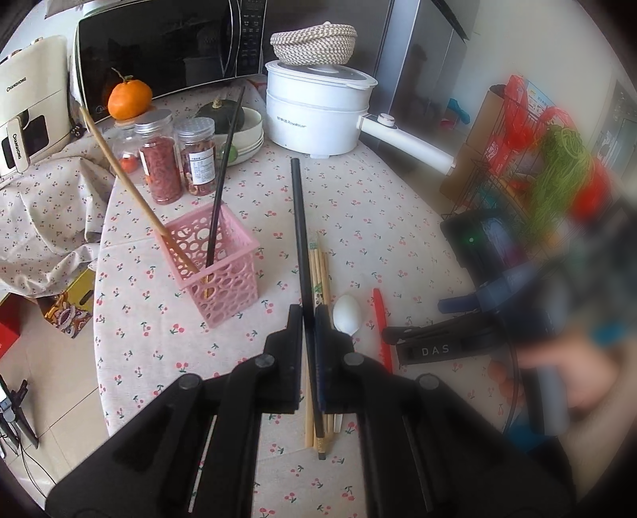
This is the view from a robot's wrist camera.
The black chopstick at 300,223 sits 0.143 m from the camera.
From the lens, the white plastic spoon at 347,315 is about 0.255 m away.
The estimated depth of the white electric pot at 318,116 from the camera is 0.383 m.
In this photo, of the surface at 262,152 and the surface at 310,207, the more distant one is the surface at 262,152.
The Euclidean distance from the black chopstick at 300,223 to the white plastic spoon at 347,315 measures 0.149 m.
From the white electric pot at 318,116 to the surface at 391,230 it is 0.233 m.
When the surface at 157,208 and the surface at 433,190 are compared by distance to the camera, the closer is the surface at 157,208.
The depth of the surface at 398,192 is 0.430 m.
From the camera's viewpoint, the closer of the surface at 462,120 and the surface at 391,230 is the surface at 391,230.
